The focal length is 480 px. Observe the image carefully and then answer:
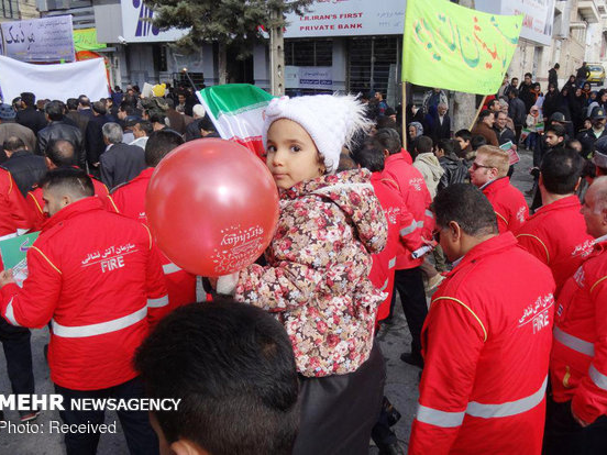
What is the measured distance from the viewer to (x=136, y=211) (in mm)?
3729

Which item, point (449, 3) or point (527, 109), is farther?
point (527, 109)

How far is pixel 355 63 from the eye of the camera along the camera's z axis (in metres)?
17.2

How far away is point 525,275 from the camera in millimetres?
2035

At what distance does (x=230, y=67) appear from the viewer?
20398 millimetres

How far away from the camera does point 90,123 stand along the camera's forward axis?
8812 millimetres

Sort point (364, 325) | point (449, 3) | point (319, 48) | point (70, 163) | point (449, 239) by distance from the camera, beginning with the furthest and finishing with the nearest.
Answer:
point (319, 48) → point (449, 3) → point (70, 163) → point (449, 239) → point (364, 325)

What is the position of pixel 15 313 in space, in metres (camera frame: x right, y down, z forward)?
(-1.40, 0.42, 2.38)

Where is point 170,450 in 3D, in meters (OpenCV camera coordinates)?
(-0.29, 0.49, 1.07)

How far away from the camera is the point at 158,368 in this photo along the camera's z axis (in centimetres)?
108

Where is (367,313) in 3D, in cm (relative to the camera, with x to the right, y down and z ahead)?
(23, 30, 168)

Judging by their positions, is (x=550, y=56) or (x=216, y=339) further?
(x=550, y=56)

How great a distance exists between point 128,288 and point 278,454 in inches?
69.2

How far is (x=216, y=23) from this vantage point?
13.7 m

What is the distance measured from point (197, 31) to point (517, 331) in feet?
46.2

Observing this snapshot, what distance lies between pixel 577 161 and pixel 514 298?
1.59 m

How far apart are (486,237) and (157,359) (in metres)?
1.67

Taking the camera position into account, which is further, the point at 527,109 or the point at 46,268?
the point at 527,109

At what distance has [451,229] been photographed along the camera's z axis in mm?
2313

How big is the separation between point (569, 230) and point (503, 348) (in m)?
1.33

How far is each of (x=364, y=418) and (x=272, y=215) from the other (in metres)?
0.83

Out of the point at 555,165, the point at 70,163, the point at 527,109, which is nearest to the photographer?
the point at 555,165

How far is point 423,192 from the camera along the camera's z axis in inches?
179
